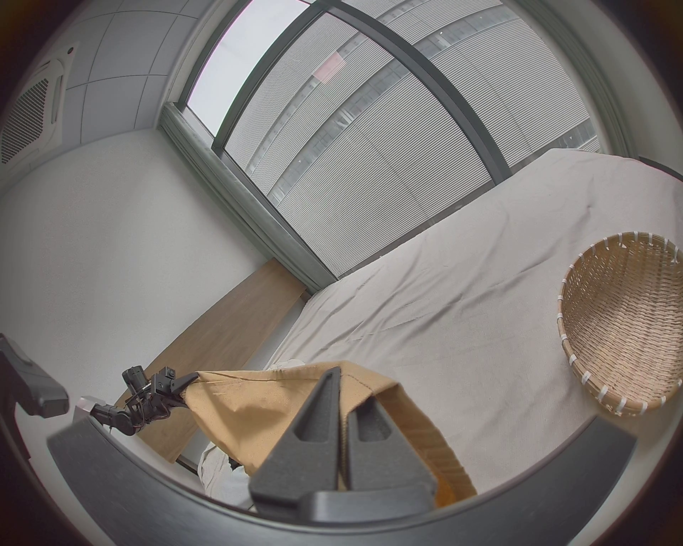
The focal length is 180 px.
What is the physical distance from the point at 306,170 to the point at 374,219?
2.010ft

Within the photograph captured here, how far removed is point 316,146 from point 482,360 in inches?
55.23

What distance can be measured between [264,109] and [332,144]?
648mm

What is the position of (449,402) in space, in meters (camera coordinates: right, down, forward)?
(0.191, 0.227, 0.253)

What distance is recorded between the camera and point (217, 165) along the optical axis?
1.184m

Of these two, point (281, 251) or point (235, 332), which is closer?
point (235, 332)

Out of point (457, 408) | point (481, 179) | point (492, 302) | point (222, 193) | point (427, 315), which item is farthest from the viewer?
point (222, 193)

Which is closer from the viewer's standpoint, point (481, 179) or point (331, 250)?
point (481, 179)

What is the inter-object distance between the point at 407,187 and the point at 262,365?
4.716ft

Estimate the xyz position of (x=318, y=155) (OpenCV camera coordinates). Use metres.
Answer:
(-0.154, -0.815, 1.142)

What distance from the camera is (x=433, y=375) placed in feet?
1.060

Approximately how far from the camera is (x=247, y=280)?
4.104ft

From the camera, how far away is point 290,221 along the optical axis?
58.58 inches

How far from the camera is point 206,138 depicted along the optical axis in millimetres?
1231

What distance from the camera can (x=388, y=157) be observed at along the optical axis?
1.013 meters

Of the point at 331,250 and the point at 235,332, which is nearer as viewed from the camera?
the point at 235,332

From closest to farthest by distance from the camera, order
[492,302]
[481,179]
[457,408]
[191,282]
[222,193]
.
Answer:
[457,408]
[492,302]
[481,179]
[191,282]
[222,193]

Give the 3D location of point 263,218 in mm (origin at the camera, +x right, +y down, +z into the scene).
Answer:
(-592, -419, 1317)

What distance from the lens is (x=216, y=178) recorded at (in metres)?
1.238

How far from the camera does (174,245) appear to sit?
1.006 metres

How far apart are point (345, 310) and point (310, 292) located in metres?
0.756

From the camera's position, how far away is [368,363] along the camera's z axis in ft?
1.595

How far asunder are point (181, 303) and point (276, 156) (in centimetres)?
123.0
